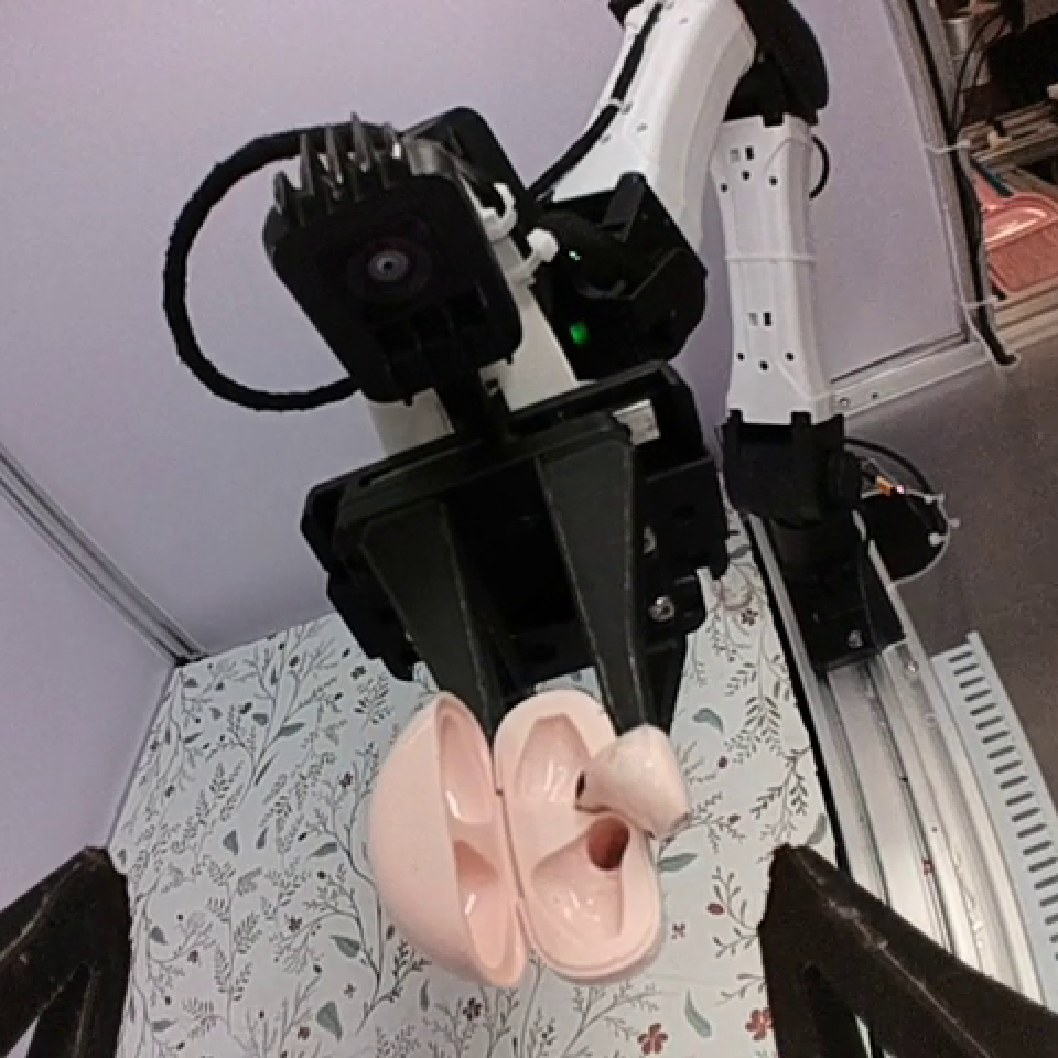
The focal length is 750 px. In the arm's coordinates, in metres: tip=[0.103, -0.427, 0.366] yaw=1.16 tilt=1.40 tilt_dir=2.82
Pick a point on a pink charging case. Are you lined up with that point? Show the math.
Pink charging case: at (490, 869)
Where the gripper would land if it went straight down: (445, 899)
Offset right in the picture ≈ 0.003 m
Offset up in the picture ≈ 0.008 m
Picture right, in the arm's axes = (cos(yaw), sin(yaw)) = (cos(1.16), sin(1.16)) = (0.399, 0.917)
Picture up, in the arm's axes = (-sin(yaw), cos(yaw)) = (-0.917, 0.399)
Move = offset right × picture right + offset up × picture up = 0.003 × (0.399, 0.917) + 0.008 × (-0.917, 0.399) = (-0.006, 0.006) m
New position = tip + move = (0.103, -0.427) + (-0.006, 0.006) = (0.097, -0.421) m
Distance to move = √((-0.006)² + 0.006²) = 0.008 m
Lined up (within 0.02 m)? 0.008 < 0.02, so yes
